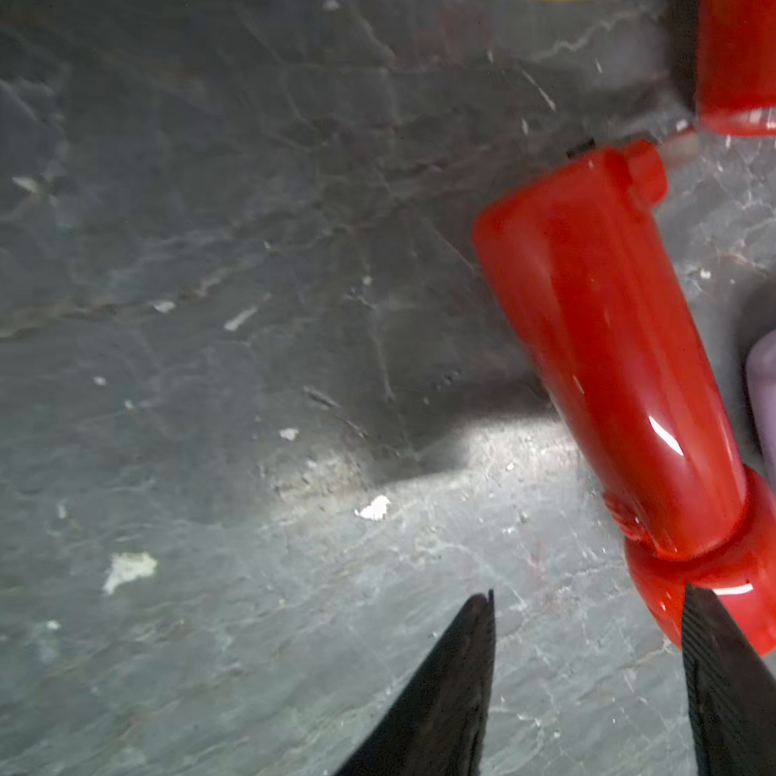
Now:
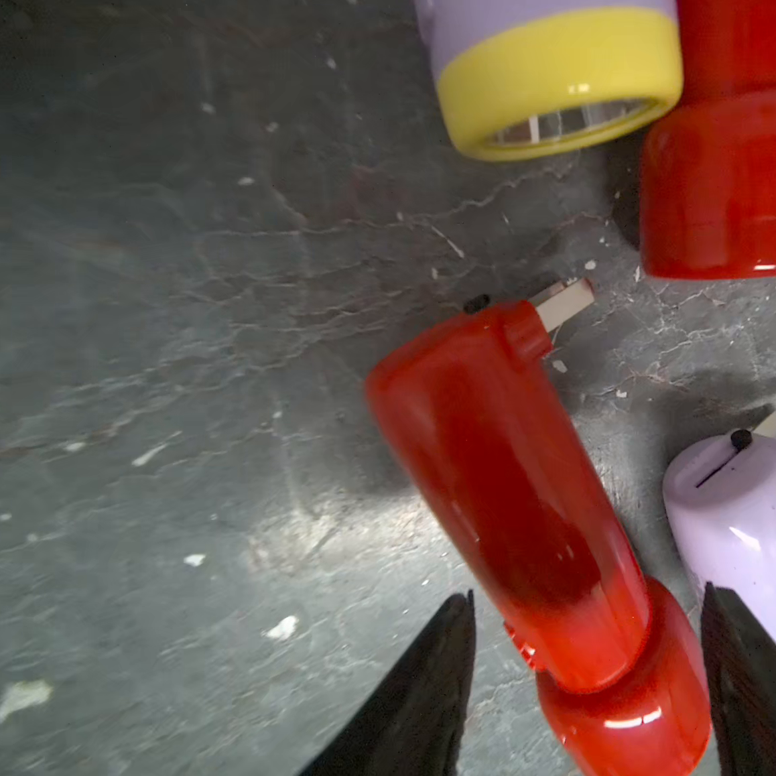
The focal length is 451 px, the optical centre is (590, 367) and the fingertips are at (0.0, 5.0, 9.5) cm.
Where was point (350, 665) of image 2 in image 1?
[439, 548]
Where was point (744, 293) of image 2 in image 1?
out of view
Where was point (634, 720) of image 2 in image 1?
[726, 590]
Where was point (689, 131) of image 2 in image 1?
out of view
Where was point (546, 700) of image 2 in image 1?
[641, 568]
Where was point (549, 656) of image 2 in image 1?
[649, 525]
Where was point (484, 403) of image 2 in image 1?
[602, 248]
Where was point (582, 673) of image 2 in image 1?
[680, 541]
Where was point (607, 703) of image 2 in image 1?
[701, 572]
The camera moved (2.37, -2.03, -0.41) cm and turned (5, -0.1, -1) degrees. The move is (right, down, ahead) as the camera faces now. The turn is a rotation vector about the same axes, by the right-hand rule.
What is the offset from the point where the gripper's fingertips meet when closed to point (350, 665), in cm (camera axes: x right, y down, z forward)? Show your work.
In image 1: (439, 548)
Lens distortion: small
Without the rotation = (439, 548) rotated by (-5, 0.1, 1) degrees = (430, 593)
Shift in x = 430 - 350 = 80 px
Pixels from centre = 430 - 590 = -160 px
Depth = (focal length * move right - pixels from centre * move ahead) / shift = (451 * 2.37 - (-160) * (-0.41)) / 80 = (1068.87 - 65.6) / 80 = 1003.27 / 80 = 12.5 cm
Right of the camera ≈ -6.7 cm
Down from the camera ≈ 7.7 cm
Offset = (right, down, depth) - fingertips = (-6.7, 7.7, 12.5) - (0.0, 5.0, 9.5) = (-6.7, 2.7, 3.0) cm
Between the fingers? no
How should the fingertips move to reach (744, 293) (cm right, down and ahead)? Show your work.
In image 1: out of view, so can't triangulate
Depth by eye ≈ 13.8 cm
Right of the camera ≈ 4.7 cm
Down from the camera ≈ -2.1 cm
Offset = (right, down, depth) - fingertips = (4.7, -2.1, 13.8) - (0.0, 5.0, 9.5) = (4.7, -7.1, 4.3) cm
Between the fingers? no
